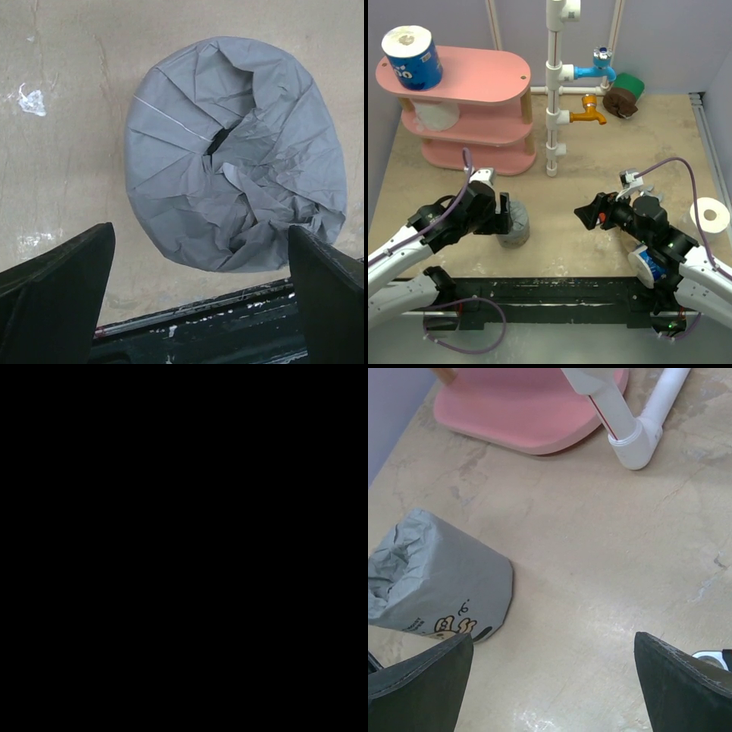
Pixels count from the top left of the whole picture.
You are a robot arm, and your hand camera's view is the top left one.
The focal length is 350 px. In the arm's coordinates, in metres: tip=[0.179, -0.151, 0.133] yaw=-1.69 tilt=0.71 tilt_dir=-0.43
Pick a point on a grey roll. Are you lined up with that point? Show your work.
Grey roll: pixel (234, 154)
Going straight down, the gripper lands at: (198, 227)
Offset right in the picture ≈ 0.018 m
Offset up in the picture ≈ 0.031 m
Picture right, in the arm's axes = (cos(yaw), sin(yaw)) = (cos(-1.69), sin(-1.69)) = (-0.119, -0.993)
Picture up, in the arm's axes = (-sin(yaw), cos(yaw)) = (0.993, -0.119)
Move = offset right × picture right + offset up × picture up = 0.018 × (-0.119, -0.993) + 0.031 × (0.993, -0.119) = (0.029, -0.022) m
New position = tip + move = (0.179, -0.151) + (0.029, -0.022) = (0.208, -0.173) m
Distance to move = √(0.029² + (-0.022)²) = 0.036 m
Lined up (within 0.02 m)? 0.036 ≥ 0.02, so no
